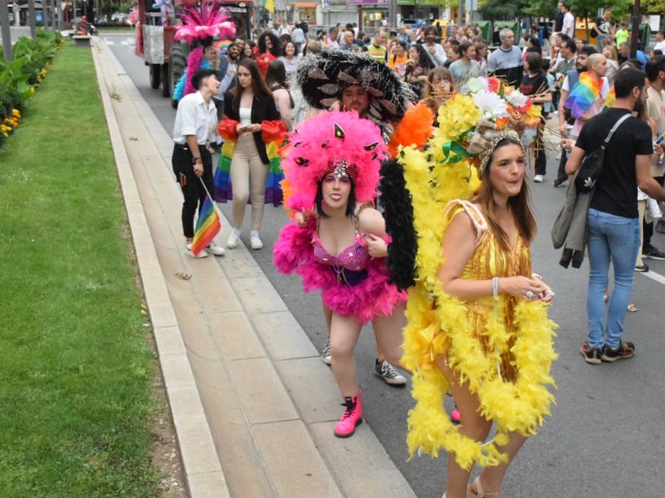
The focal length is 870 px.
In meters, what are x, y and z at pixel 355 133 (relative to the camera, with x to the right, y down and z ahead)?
(0.13, -0.65, 4.88)

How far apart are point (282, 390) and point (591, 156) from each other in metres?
2.61

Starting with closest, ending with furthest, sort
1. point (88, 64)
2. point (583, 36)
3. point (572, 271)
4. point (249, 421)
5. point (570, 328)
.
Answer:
point (249, 421)
point (570, 328)
point (572, 271)
point (583, 36)
point (88, 64)

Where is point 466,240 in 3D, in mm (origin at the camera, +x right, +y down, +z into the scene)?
(575, -37, 3719)

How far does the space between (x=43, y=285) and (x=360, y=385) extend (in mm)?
2839

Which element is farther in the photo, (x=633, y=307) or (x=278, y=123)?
(x=278, y=123)

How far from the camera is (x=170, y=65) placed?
63.3 ft

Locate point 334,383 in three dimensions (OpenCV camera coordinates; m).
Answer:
(0.01, 0.90, 5.79)

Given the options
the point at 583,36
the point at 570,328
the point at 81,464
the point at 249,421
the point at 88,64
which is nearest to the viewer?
the point at 81,464

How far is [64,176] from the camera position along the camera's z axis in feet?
37.5

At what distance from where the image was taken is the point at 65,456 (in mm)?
4405

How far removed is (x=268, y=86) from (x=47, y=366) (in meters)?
4.34

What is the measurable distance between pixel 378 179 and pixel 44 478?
7.57ft

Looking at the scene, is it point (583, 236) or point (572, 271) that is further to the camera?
point (572, 271)

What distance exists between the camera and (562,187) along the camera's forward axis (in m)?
12.4

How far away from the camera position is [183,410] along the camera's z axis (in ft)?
16.2

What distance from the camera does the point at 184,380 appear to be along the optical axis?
17.6 feet

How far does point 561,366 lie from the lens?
6054 mm

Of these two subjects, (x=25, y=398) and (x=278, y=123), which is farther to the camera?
(x=278, y=123)

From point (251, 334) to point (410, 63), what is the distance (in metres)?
8.04

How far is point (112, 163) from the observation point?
12755mm

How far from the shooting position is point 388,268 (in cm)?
405

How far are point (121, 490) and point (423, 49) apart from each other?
36.8 feet
